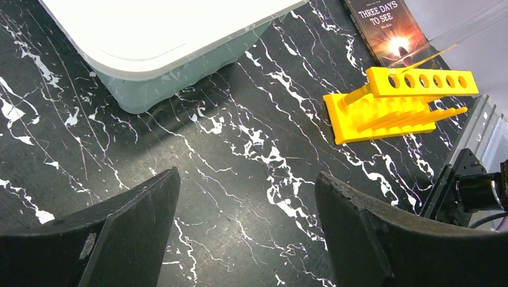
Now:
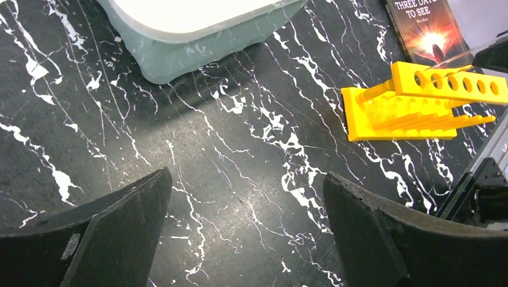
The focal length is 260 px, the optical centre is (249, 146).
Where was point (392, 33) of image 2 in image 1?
[359, 41]
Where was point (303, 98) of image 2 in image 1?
[280, 111]
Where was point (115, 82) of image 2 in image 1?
[93, 116]
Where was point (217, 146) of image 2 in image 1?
[200, 168]
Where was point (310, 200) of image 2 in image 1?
[297, 210]
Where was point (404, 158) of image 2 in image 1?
[385, 158]
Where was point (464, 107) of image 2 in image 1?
[436, 103]
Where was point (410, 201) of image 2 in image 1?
[395, 200]
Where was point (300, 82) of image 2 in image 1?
[276, 97]
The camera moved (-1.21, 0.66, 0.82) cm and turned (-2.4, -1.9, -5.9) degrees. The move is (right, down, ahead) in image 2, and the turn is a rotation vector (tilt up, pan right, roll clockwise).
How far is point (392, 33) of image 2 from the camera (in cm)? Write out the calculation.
Match in image 1: (359, 41)
Lens distortion: small
With the camera's turn undone = (359, 41) rotated by (2.4, 1.9, 5.9) degrees = (383, 39)
Shift in x = 383 - 392 = -9 px, too small to triangulate
Depth by eye ≈ 44.9 cm
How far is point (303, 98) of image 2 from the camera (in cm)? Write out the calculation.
Match in image 1: (280, 111)
Lens distortion: small
With the camera's turn undone = (280, 111) rotated by (2.4, 1.9, 5.9) degrees = (293, 104)
Shift in x = 293 - 303 = -10 px
Pixels from centre = 293 - 249 = 44 px
Depth = (focal length · move right - pixels from centre · move ahead) / shift = (260 · (-1.21) - 44 · 0.82) / (-10) = (-314.6 - 36.08) / (-10) = -350.68 / (-10) = 35.1 cm
